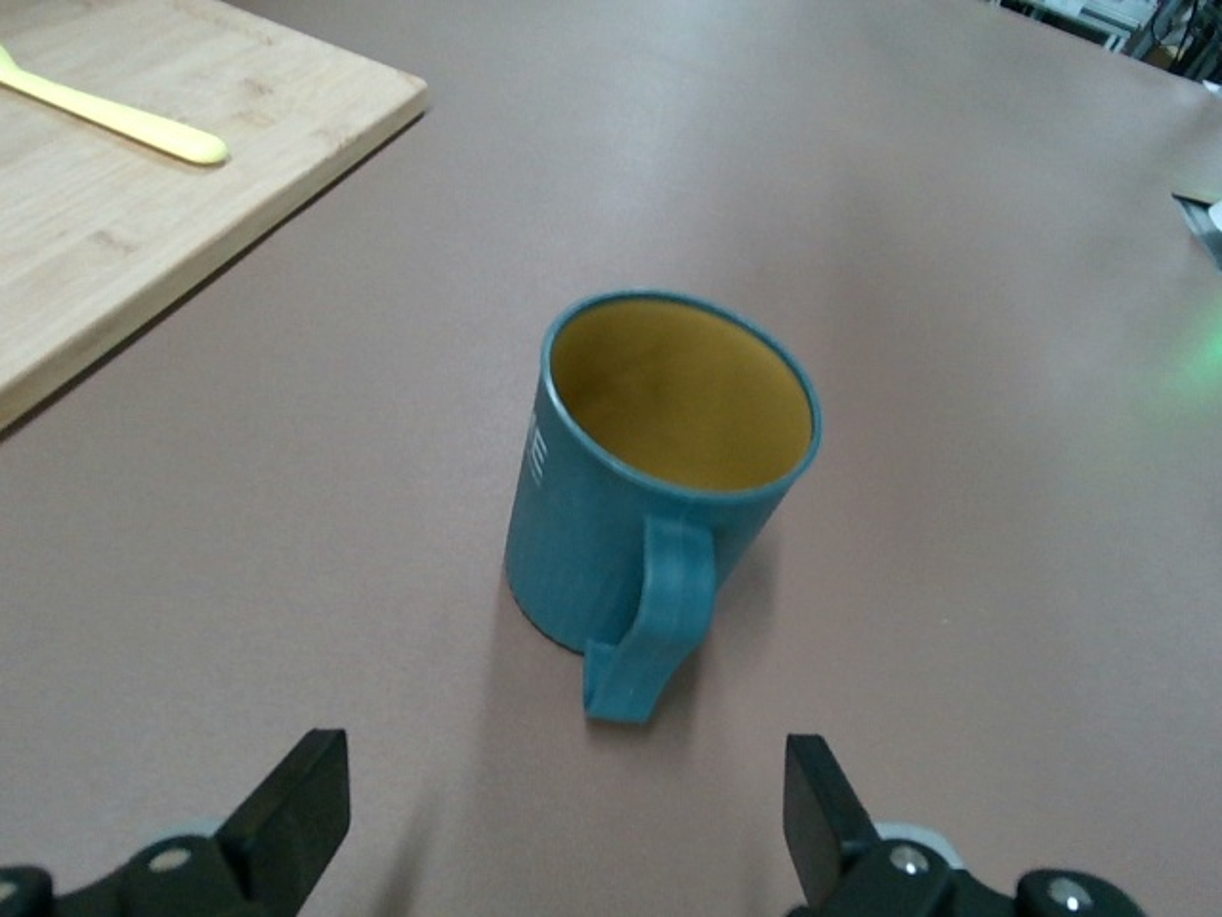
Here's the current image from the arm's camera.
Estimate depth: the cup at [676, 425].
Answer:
Maybe 25.2 cm.
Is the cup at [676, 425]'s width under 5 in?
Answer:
yes
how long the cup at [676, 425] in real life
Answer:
It comes to about 11.6 cm.
